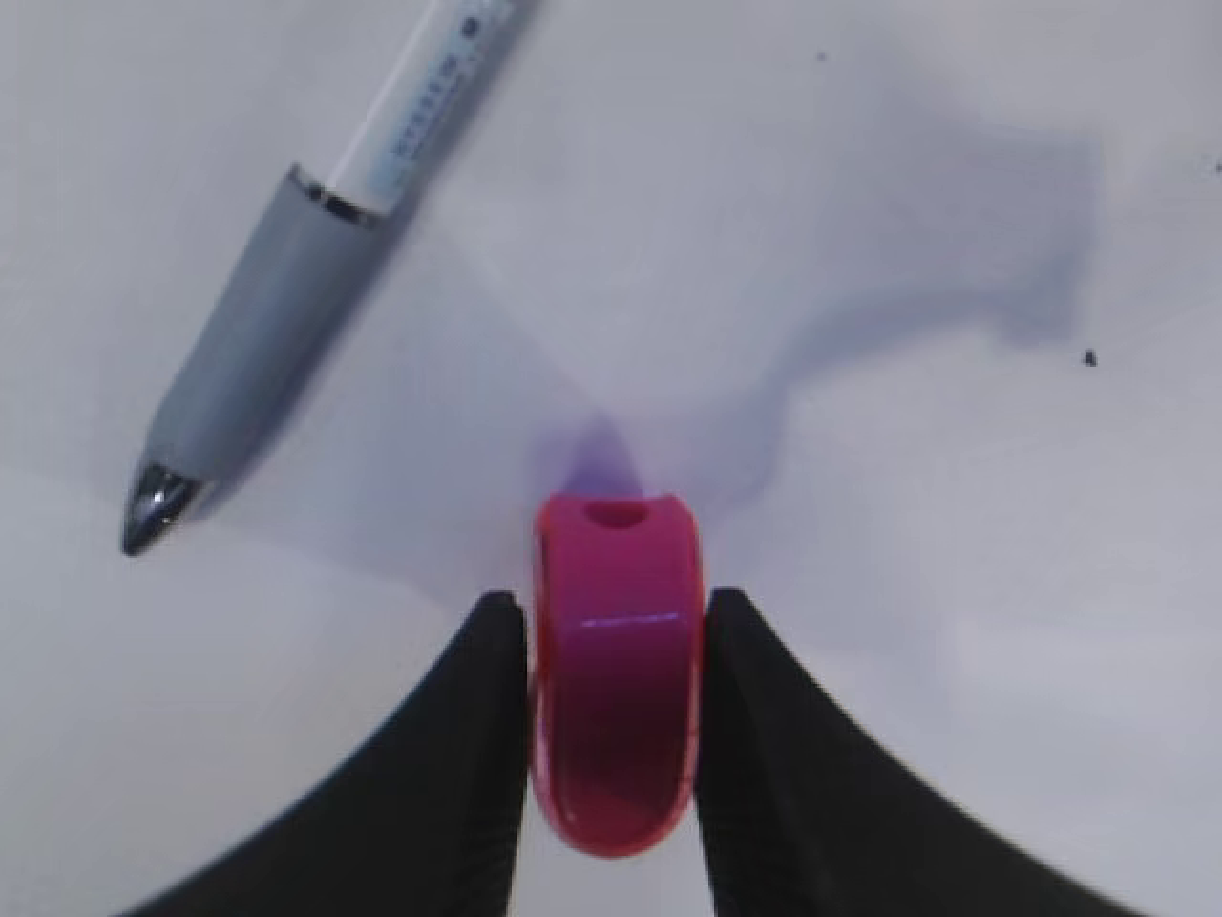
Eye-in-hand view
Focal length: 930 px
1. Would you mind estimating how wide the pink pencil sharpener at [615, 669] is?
Approximately 1.9 centimetres.
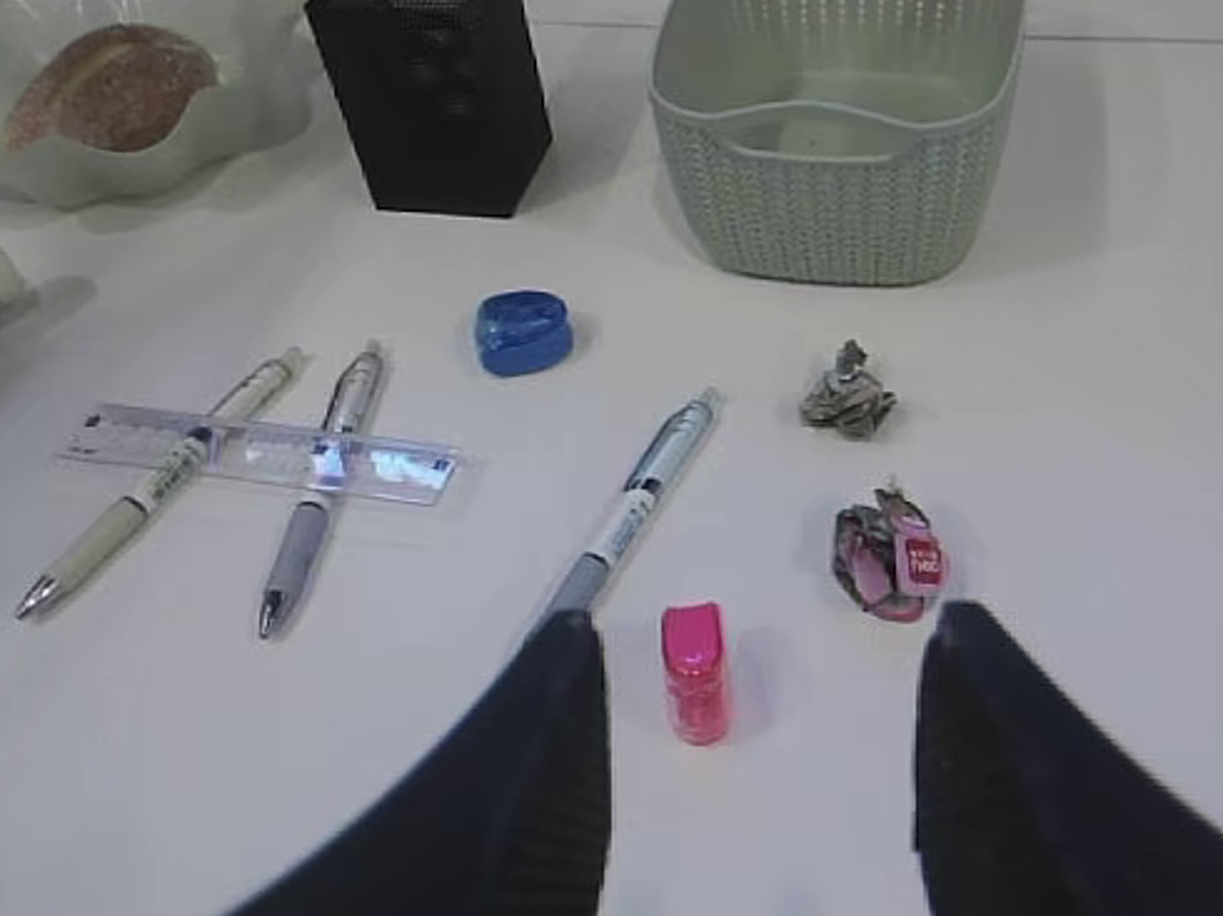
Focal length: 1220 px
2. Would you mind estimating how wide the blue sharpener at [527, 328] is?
Approximately 4.0 centimetres.
